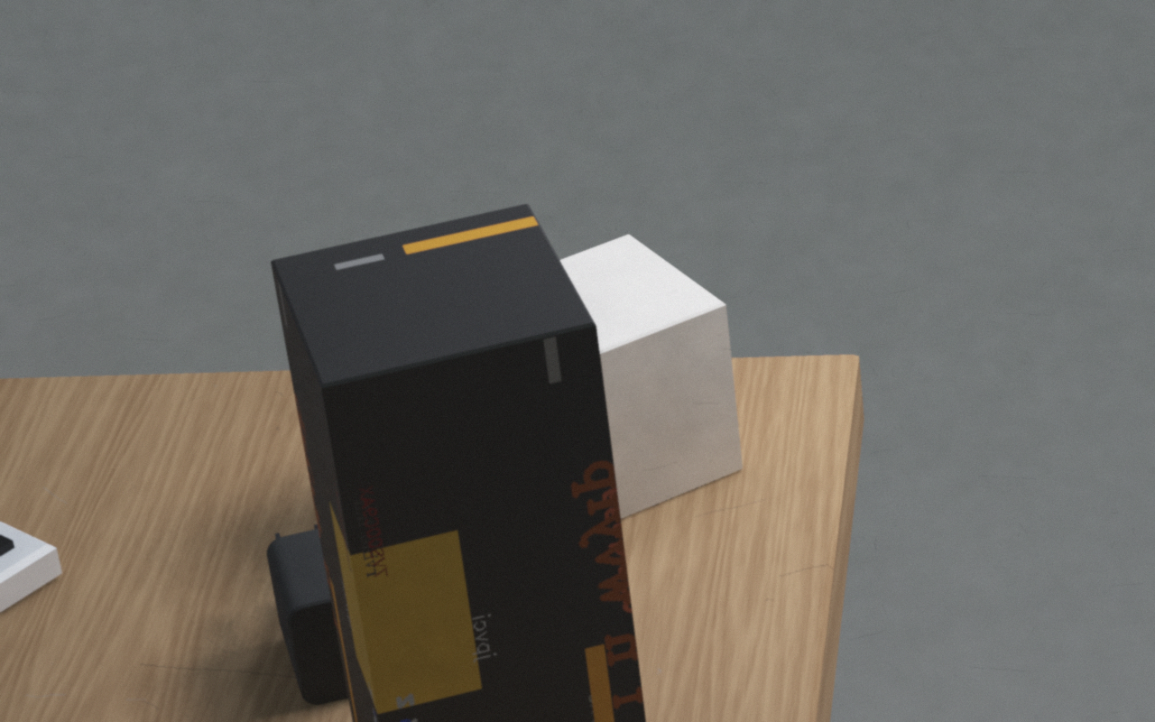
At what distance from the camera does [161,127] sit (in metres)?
3.50

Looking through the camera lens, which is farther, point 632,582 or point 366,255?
point 632,582

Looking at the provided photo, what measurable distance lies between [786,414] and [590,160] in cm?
216.3

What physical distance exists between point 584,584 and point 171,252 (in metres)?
2.38

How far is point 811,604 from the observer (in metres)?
1.08

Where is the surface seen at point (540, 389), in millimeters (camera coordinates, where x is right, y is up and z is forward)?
(-9, -7, 898)

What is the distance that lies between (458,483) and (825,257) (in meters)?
2.23

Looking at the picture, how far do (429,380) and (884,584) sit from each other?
5.937 ft

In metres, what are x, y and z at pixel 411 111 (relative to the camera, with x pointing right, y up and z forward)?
(-0.166, 0.250, 3.470)

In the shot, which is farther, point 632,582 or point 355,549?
point 632,582

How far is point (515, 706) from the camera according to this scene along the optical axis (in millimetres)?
944

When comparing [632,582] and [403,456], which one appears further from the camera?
[632,582]

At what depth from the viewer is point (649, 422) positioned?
1128 mm

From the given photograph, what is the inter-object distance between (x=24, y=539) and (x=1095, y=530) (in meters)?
1.67

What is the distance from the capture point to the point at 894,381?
2.92m

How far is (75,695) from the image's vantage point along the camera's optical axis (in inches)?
42.81

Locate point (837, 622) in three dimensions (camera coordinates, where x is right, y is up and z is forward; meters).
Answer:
(0.083, -0.084, 1.112)

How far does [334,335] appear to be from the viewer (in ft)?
2.96

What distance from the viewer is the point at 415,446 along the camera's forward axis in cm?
89.7

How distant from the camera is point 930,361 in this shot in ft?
9.66

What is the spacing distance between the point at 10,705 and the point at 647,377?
227mm
